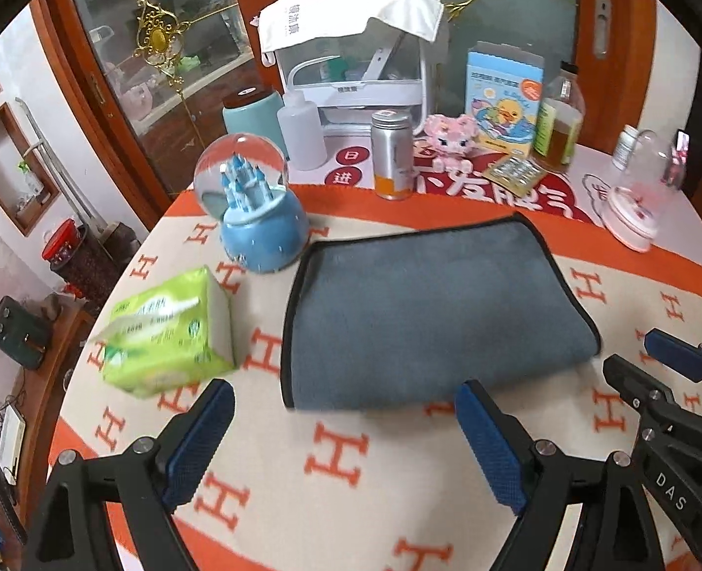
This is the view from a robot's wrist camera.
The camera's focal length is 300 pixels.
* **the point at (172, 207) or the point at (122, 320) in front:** The point at (122, 320)
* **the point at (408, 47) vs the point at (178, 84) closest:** The point at (408, 47)
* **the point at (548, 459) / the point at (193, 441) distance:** 105 millimeters
